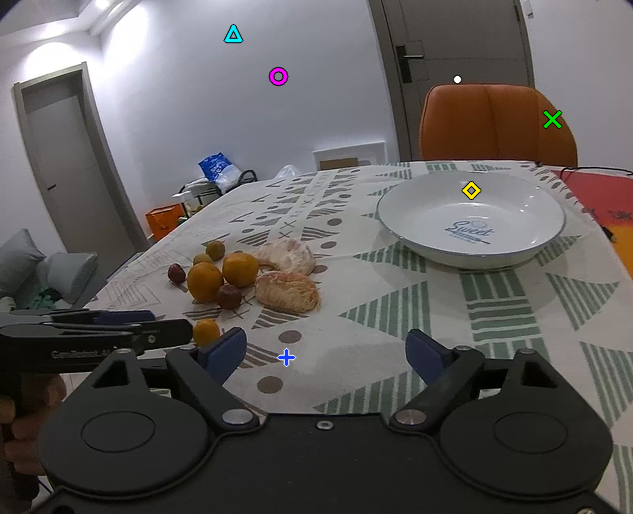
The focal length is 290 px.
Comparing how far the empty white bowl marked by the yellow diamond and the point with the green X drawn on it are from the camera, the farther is the point with the green X drawn on it.
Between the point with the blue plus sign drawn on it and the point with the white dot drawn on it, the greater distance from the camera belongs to the point with the white dot drawn on it.
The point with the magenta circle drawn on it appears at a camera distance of 1.570 metres.
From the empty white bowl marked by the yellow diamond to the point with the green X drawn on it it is 0.573 metres.
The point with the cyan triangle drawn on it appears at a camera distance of 1.436 metres.
